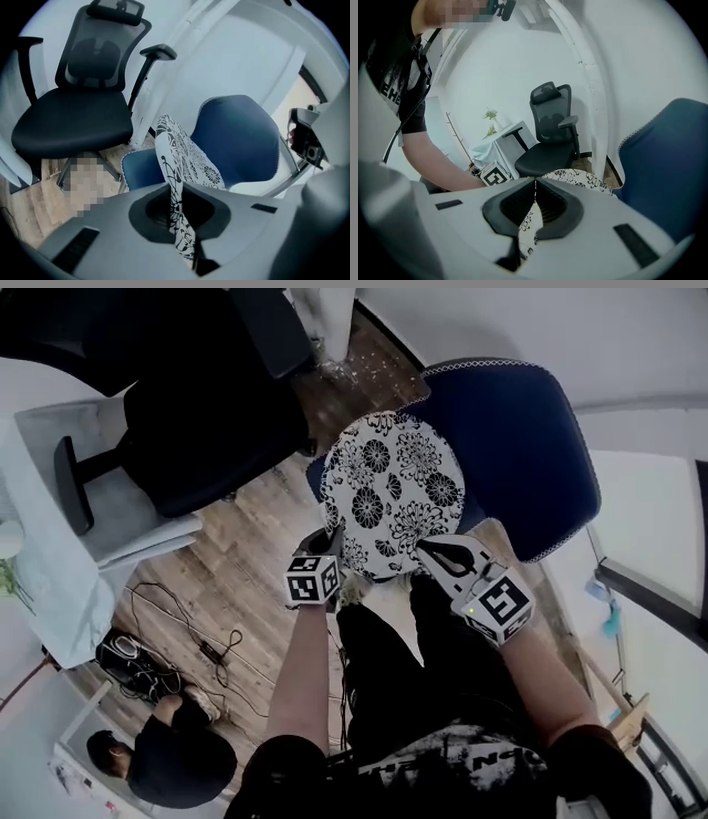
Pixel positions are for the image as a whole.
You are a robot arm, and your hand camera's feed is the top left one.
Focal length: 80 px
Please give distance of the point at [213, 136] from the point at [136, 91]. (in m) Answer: ~0.458 metres
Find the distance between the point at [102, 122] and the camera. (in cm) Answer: ~24.5 centimetres
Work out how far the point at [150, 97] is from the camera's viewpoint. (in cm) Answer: ~56.0 centimetres
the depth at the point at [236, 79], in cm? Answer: ~40.9 centimetres
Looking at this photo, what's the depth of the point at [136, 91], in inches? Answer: ~14.6 inches
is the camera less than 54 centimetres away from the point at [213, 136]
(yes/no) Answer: yes
